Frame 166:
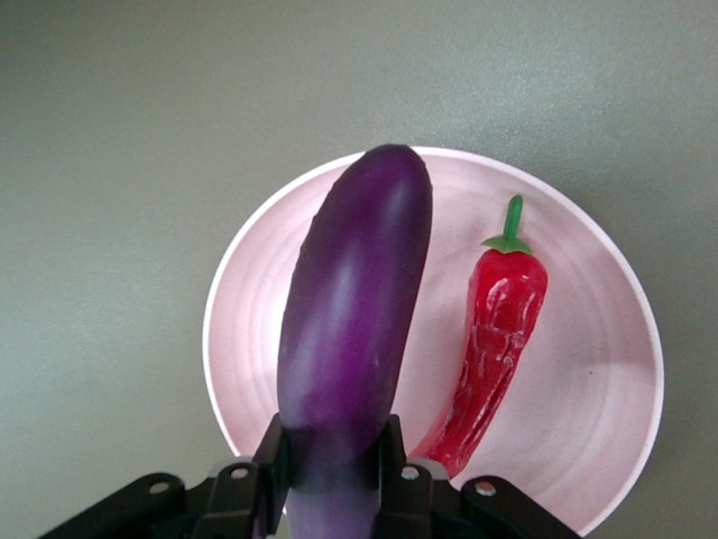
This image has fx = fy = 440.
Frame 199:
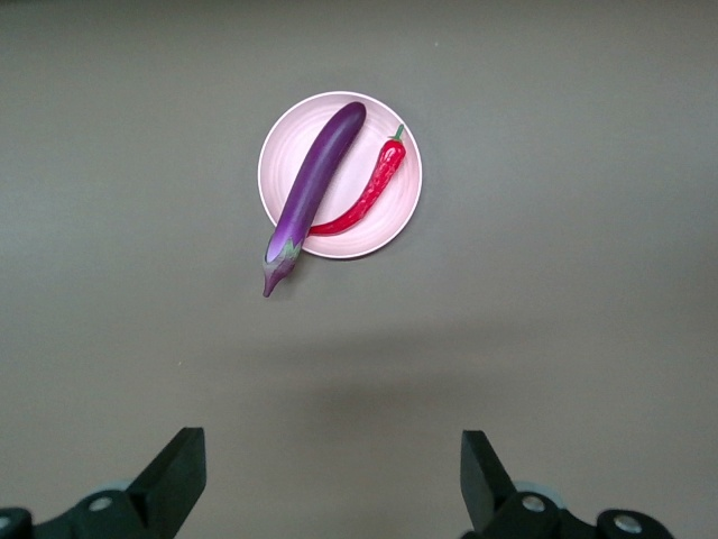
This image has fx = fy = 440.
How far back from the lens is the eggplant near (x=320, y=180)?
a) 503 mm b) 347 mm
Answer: a
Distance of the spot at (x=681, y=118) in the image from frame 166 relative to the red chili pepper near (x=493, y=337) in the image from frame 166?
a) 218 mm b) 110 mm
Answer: b
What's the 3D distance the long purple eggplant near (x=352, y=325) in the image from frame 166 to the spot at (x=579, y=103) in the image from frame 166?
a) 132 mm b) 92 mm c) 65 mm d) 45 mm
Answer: a
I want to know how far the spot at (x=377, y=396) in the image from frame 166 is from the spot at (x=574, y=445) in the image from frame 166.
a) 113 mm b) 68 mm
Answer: a
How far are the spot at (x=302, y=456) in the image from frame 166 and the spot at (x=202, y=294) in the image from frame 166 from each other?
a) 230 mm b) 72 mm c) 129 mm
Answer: c
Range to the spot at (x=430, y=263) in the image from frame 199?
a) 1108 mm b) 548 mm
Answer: b
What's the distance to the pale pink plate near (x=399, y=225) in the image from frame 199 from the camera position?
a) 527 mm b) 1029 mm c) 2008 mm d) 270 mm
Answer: a
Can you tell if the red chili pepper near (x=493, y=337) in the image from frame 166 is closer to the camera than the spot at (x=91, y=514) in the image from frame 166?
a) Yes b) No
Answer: b
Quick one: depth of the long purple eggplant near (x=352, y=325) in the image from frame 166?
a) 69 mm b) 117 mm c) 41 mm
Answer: b
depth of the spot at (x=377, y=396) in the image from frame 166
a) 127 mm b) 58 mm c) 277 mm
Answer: a
